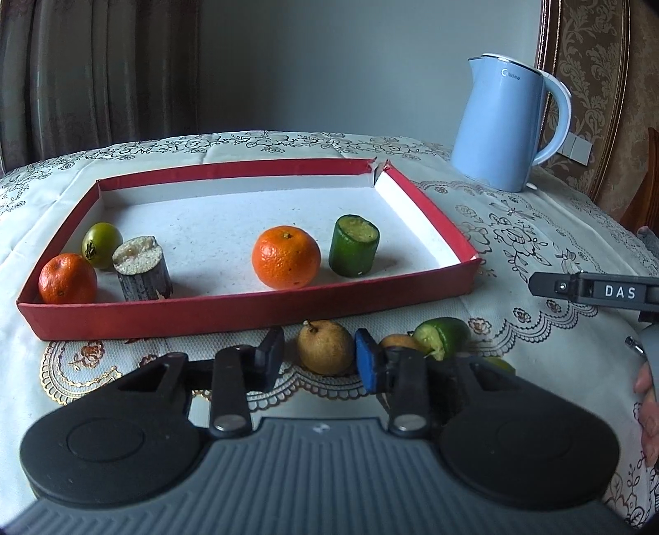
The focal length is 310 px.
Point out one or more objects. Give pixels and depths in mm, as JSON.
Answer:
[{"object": "green cut cylinder", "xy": [354, 247], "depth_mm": 206}, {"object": "cut green fruit", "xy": [441, 336], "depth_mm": 147}, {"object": "shallow red tray", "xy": [247, 315], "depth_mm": 159}, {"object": "grey-barked cane stub", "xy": [142, 270], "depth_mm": 157}, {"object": "small green fruit", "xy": [102, 245], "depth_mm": 178}, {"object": "brown pear-shaped fruit", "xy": [325, 348], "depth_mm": 140}]

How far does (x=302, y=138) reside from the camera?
1.685 feet

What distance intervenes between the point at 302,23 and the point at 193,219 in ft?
3.189

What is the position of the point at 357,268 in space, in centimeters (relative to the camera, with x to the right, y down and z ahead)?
(2.5, 0.6, 21.4)

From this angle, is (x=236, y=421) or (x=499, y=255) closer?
(x=236, y=421)

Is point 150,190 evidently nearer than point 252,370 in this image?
No

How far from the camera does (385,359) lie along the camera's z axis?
102 mm

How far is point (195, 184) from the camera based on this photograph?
0.286m

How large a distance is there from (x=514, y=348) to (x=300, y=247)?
0.161 m

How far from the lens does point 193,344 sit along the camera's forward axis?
15.8cm

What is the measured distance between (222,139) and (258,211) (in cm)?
27.3

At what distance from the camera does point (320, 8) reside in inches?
30.96

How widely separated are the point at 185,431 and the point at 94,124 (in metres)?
0.887

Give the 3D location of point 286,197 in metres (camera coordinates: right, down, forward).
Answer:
(-0.035, -0.063, 0.305)

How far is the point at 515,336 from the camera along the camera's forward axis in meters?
0.183

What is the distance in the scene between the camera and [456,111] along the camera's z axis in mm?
877

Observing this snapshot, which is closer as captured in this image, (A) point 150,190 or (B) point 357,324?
(B) point 357,324

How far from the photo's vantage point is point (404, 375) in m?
0.082
